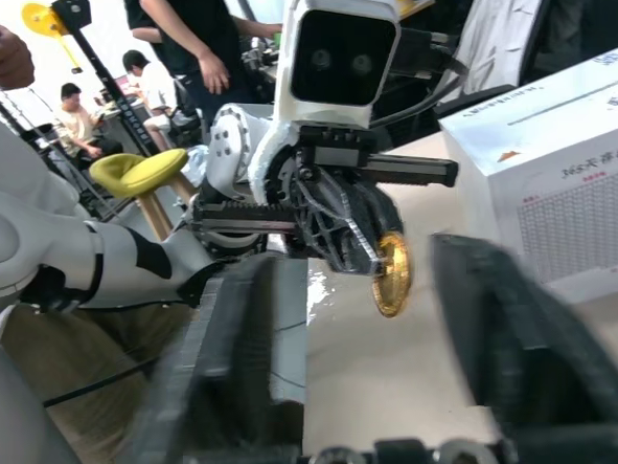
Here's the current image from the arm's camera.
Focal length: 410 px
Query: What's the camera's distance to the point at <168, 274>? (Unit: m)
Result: 0.369
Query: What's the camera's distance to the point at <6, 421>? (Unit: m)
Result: 0.226
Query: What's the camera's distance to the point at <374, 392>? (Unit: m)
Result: 0.341
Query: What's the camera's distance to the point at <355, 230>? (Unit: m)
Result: 0.129
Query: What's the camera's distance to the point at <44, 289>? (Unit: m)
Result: 0.289
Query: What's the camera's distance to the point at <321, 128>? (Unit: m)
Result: 0.182
